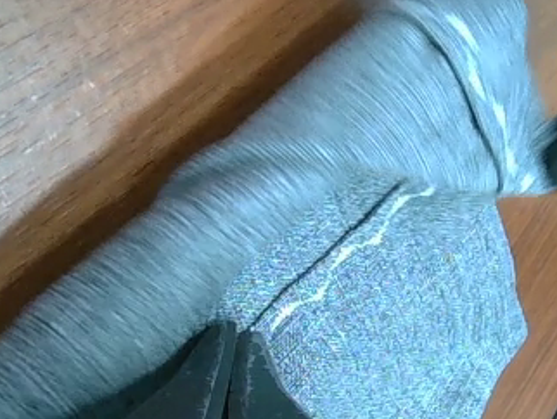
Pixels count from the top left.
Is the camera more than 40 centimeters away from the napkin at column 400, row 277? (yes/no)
No.

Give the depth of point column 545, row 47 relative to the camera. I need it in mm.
Roughly 265 millimeters.

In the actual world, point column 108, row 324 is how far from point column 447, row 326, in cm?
Roughly 12.9 centimeters.

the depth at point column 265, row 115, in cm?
Roughly 14.4 centimeters.

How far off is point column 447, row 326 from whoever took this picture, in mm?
Roughly 213 millimeters.

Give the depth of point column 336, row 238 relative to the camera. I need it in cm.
Roughly 16.3 centimeters.

